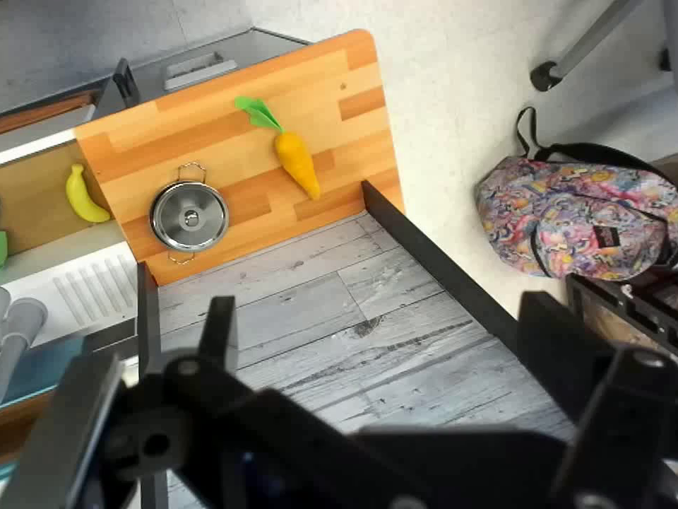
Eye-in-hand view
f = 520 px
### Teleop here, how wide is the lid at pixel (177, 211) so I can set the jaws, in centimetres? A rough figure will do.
10 centimetres

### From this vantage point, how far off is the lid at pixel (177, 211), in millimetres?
661 millimetres

